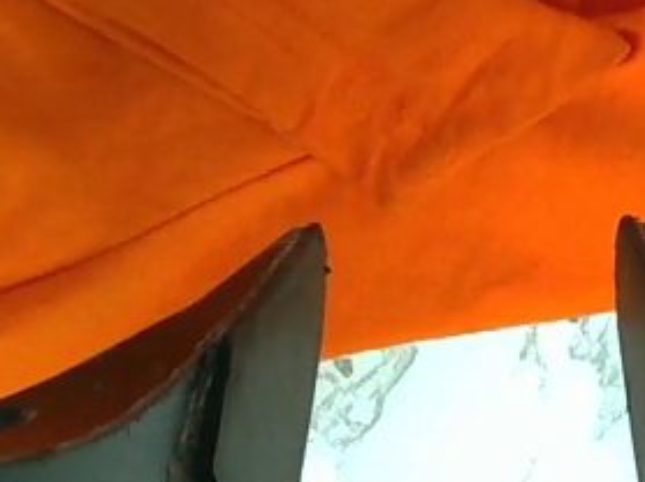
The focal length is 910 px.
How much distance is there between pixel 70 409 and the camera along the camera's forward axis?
83 mm

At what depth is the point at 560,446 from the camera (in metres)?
0.276

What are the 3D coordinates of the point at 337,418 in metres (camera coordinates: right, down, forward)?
(0.005, 0.046, 0.249)

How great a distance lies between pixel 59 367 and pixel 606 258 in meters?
0.138

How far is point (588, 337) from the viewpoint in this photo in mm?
258

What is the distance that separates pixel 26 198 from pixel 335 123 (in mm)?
62

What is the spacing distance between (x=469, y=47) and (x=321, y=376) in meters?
0.097

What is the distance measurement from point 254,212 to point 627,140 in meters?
0.096

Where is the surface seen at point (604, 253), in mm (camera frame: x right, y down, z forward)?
(76, 4, 240)

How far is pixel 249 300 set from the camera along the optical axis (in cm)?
11.1

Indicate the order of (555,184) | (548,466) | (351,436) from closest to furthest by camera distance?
(555,184) < (351,436) < (548,466)

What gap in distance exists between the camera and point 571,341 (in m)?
0.258

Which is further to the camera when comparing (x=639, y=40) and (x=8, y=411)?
(x=639, y=40)

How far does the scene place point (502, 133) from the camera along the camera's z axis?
0.194 meters

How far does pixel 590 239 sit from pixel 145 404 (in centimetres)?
17.6

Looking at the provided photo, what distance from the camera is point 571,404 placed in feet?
0.882

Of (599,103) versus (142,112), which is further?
(599,103)

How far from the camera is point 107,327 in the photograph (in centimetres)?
19.1

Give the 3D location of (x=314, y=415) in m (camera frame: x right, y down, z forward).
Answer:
(-0.001, 0.045, 0.247)

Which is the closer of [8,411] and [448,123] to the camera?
[8,411]

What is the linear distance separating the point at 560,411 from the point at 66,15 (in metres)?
0.177

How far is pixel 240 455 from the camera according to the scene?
99 mm

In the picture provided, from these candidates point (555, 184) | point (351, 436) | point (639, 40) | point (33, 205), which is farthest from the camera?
point (351, 436)
